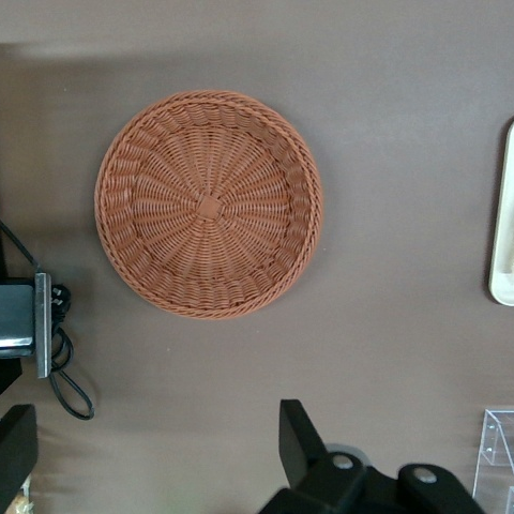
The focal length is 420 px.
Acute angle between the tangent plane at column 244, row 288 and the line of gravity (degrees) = 44
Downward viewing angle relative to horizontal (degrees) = 76
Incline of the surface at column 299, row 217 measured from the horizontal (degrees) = 58
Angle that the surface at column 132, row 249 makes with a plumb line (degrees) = 45
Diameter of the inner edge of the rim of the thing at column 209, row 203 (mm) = 277
